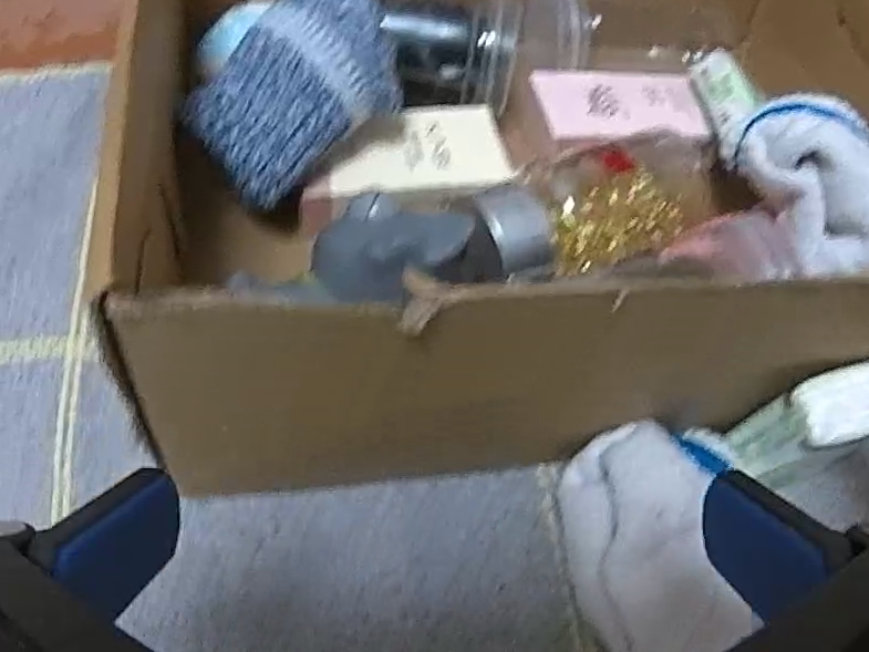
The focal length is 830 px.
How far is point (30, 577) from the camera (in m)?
0.081
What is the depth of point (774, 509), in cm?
11.5
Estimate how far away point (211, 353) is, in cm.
16.6
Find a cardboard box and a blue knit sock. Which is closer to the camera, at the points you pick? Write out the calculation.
Cardboard box: at (250, 390), depth ≈ 18.1 cm
Blue knit sock: at (312, 70), depth ≈ 26.1 cm
Compare the depths: 18.1 < 26.1
Answer: cardboard box
